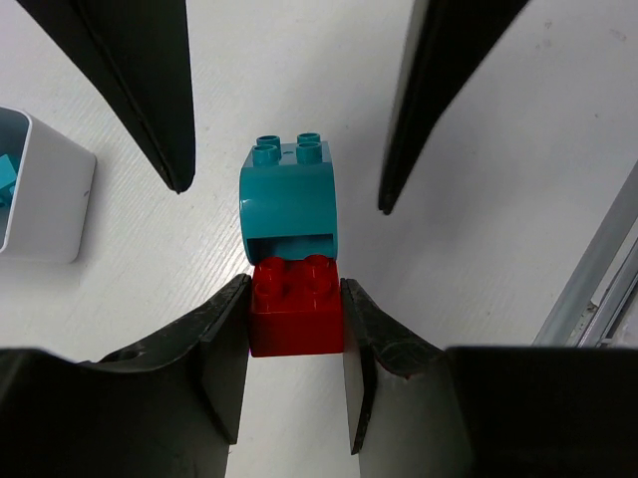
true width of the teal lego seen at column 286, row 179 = 3.1 centimetres
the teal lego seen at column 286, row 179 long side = 4.6 centimetres
